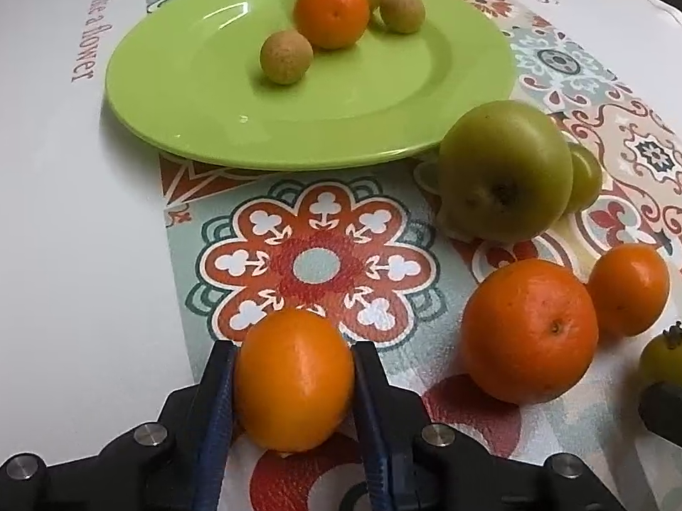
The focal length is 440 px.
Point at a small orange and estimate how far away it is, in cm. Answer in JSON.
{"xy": [294, 380], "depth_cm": 9.7}
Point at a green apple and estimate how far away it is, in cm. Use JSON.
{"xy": [503, 180], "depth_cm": 12.2}
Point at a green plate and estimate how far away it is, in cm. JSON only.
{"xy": [226, 109], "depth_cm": 19.6}
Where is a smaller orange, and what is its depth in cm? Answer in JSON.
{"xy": [629, 290], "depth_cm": 10.7}
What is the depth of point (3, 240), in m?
0.170
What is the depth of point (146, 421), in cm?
12.2
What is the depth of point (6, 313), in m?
0.148
